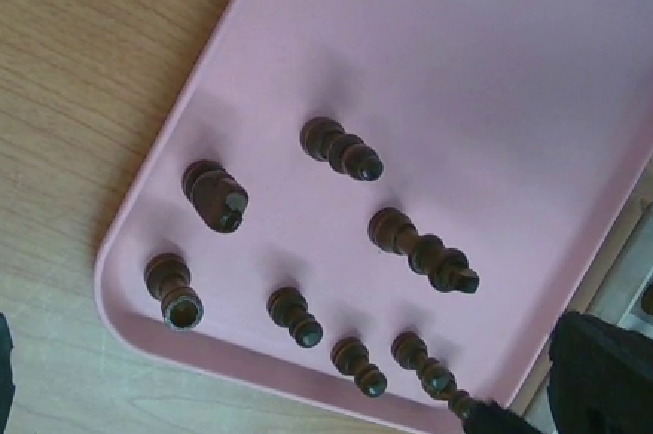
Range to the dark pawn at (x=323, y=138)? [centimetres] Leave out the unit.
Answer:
21.5
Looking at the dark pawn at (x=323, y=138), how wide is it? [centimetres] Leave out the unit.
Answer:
1.4
